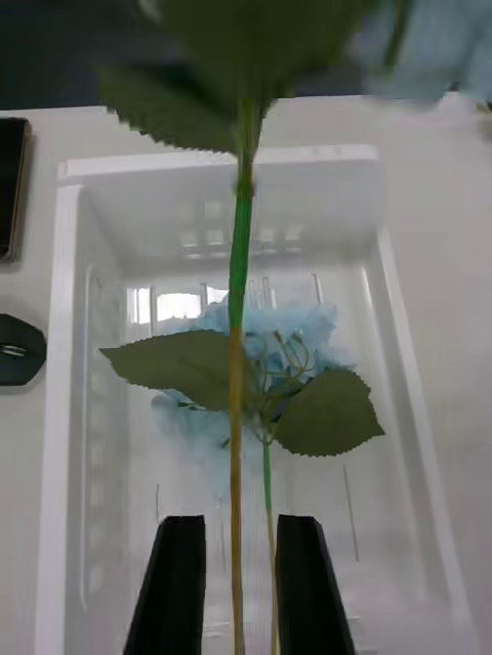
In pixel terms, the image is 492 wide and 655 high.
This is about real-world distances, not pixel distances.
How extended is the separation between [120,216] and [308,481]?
0.270 meters

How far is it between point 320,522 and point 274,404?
0.356 feet

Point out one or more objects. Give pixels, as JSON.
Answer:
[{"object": "blue flower", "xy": [241, 256]}]

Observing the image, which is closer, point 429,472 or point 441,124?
point 429,472

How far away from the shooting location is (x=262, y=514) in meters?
0.332

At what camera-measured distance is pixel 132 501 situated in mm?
330

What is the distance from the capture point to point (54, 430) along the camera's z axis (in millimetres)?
247

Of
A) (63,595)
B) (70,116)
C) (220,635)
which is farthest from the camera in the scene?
(70,116)

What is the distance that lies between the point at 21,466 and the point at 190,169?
28.5 cm

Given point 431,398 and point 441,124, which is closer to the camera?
point 431,398

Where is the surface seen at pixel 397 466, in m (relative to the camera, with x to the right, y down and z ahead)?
(0.134, 0.121, 0.348)

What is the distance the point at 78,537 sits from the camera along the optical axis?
0.246 metres

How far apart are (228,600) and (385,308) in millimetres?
277

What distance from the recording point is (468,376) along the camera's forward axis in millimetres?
381

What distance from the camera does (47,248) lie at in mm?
403

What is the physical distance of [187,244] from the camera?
365 millimetres

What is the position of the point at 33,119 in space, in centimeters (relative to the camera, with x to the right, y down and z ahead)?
(-23.9, -23.7, 45.1)

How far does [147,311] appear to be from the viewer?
15.04 inches
